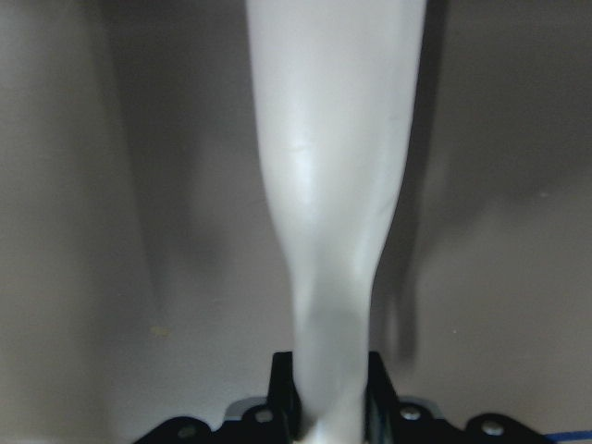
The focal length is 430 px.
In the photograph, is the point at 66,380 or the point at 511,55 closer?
the point at 511,55

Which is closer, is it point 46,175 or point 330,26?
point 330,26

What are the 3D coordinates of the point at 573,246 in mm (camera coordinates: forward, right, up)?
(194, 125, -10)

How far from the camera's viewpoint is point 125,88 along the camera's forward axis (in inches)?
6.03

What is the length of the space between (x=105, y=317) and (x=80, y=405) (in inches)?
3.09

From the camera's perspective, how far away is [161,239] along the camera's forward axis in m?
0.189

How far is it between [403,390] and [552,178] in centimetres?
14.4

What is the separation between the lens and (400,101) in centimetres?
13.1

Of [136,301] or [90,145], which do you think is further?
[136,301]

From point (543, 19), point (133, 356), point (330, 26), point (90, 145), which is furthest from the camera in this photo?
point (133, 356)

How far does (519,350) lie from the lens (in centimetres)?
23.1

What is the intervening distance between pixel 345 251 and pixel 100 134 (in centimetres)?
10.3

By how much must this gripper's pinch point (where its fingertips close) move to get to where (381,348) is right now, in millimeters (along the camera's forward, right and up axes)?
(69, 32, -9)

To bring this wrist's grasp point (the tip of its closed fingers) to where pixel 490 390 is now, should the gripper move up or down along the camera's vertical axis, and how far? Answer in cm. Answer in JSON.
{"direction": "down", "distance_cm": 4.0}

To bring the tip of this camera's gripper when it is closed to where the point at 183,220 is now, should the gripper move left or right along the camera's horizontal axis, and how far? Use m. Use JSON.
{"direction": "left", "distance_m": 0.062}

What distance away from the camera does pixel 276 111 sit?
0.126 m

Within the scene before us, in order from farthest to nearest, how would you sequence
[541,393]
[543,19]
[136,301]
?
[541,393], [136,301], [543,19]

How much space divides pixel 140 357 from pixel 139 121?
5.25 inches

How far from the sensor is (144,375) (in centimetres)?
23.8

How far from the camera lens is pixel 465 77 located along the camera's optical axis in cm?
15.3

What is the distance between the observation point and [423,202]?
180 mm

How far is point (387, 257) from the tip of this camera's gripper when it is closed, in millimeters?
62

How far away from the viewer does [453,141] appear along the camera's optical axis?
0.544ft

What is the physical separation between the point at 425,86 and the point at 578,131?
0.064 metres

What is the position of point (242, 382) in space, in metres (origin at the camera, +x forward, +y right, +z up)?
(0.243, -0.031, -0.090)

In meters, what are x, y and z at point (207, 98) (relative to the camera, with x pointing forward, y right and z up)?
(0.156, -0.033, 0.045)

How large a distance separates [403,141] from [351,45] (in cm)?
3.6
